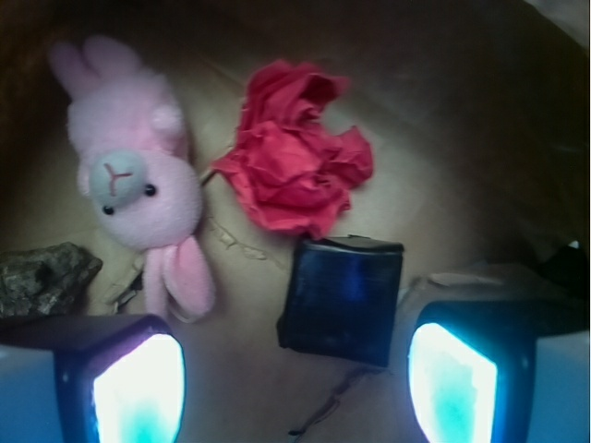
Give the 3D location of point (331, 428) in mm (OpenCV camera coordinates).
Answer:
(23, 92, 134)

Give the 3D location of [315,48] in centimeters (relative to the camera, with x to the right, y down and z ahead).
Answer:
(1.4, -7.2, 12.1)

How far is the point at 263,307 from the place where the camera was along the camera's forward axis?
13.5cm

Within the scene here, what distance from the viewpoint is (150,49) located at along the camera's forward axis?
0.437ft

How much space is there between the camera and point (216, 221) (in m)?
0.134

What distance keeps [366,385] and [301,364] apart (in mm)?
31

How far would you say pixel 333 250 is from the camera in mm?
112

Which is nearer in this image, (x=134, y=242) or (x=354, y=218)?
(x=134, y=242)

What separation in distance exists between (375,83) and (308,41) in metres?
0.032

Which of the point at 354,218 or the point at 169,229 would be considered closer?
the point at 169,229

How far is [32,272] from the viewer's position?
0.334ft

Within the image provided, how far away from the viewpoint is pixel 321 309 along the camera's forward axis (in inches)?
4.36

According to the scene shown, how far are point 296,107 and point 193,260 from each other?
6.3 centimetres

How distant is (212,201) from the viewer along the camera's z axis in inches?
5.28

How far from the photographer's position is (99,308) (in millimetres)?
128

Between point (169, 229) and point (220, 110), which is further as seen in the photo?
point (220, 110)

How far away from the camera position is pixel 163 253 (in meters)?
0.110

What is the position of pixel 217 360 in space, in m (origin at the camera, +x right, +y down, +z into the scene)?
(-0.028, 0.060, 0.135)

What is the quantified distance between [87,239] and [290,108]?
10.6 cm

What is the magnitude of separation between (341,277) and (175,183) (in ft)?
0.219

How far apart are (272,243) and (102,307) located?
0.079 meters
